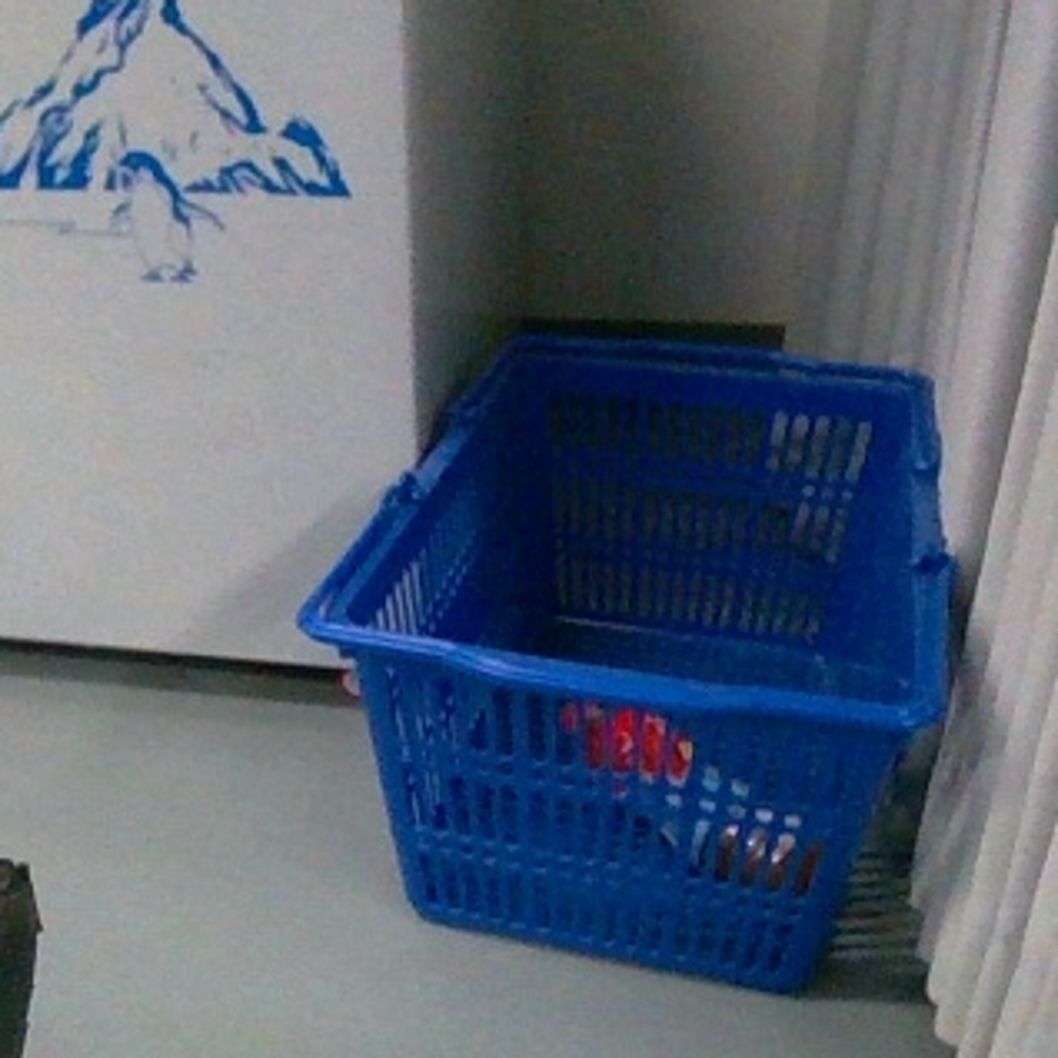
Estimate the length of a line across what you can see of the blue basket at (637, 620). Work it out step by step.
Real size ≈ 33.5 cm
Edge pixels: (305, 608), (944, 695)
Size in pixels = √((944 − 305)² + (695 − 608)²) = 645 px
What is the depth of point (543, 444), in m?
1.022
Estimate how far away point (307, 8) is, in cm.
72.4
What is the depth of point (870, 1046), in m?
0.776
